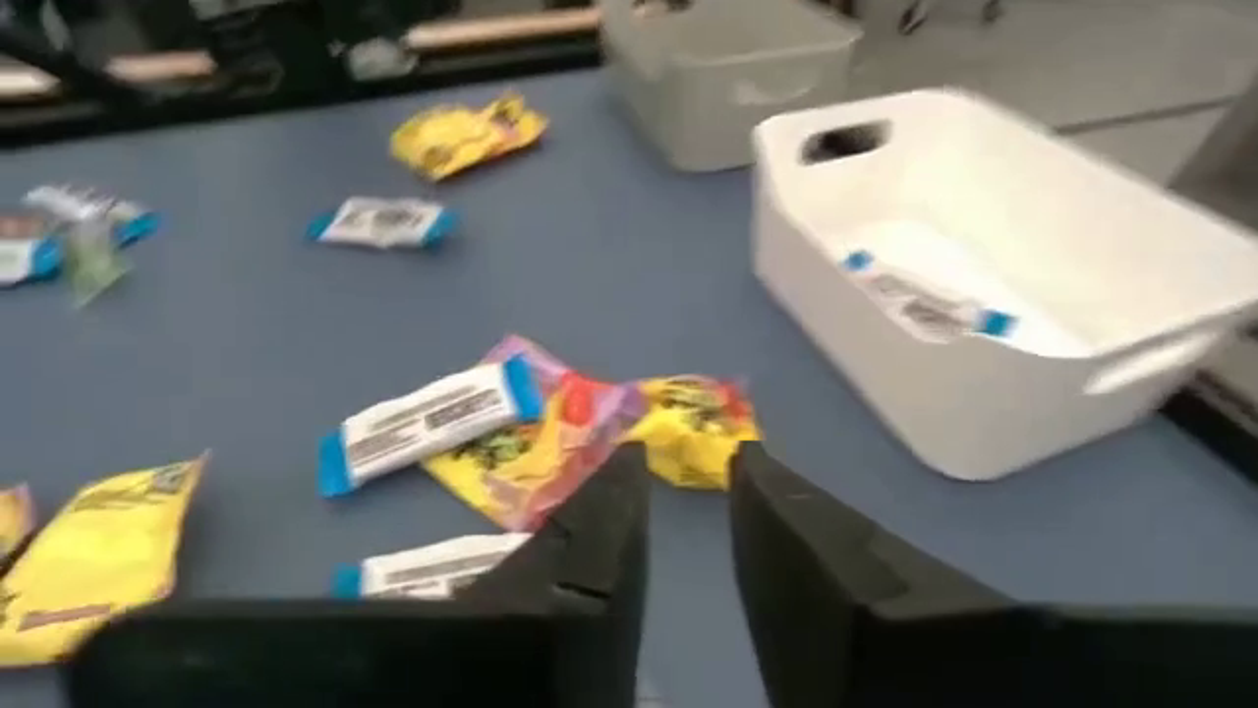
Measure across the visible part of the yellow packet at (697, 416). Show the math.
Physical span ≈ 4.7 cm
Edges: (680, 486), (708, 378)
Span in pixels = √((708 - 680)² + (486 - 378)²) = 112 px
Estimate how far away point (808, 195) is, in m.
0.365
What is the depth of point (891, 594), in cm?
5.9
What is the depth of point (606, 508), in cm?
7.8
